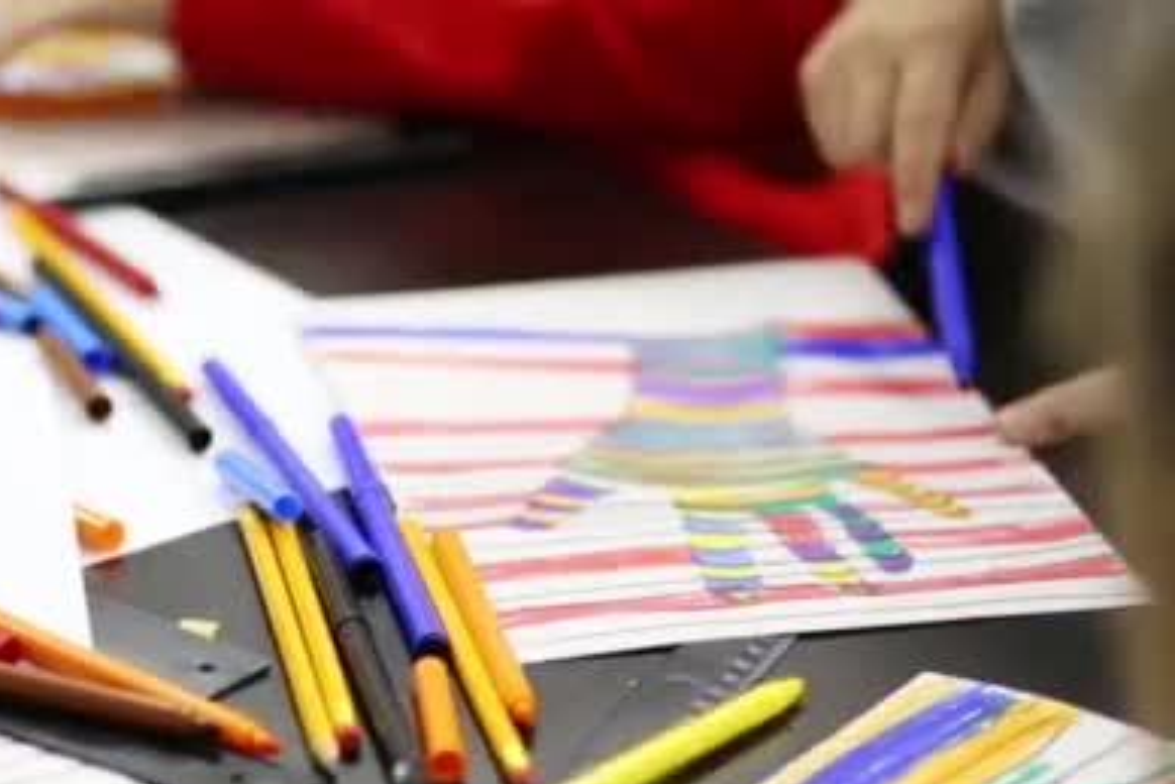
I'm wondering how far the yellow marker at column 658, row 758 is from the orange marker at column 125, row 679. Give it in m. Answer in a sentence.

The distance from the orange marker at column 125, row 679 to the yellow marker at column 658, row 758 is 0.199 m.

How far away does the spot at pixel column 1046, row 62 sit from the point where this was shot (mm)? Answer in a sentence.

The spot at pixel column 1046, row 62 sits 1691 mm from the camera.

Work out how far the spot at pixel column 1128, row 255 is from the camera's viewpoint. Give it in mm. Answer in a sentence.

Looking through the camera, the spot at pixel column 1128, row 255 is about 1094 mm away.

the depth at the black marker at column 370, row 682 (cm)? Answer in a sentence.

The black marker at column 370, row 682 is at a depth of 133.0 cm.

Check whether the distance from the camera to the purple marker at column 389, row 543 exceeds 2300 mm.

No

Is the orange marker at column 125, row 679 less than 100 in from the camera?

Yes

